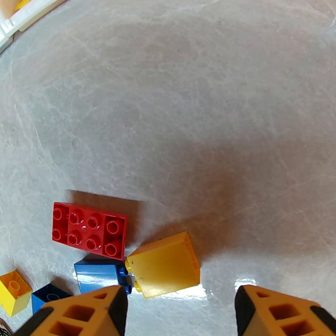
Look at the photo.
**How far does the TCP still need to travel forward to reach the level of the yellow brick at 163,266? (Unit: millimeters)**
Around 33 mm.

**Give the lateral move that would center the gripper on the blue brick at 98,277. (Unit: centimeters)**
6 cm left.

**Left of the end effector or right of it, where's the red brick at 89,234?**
Left.

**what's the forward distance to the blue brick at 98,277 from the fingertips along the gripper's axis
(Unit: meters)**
Around 0.04 m.

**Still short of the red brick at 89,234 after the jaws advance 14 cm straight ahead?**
No.

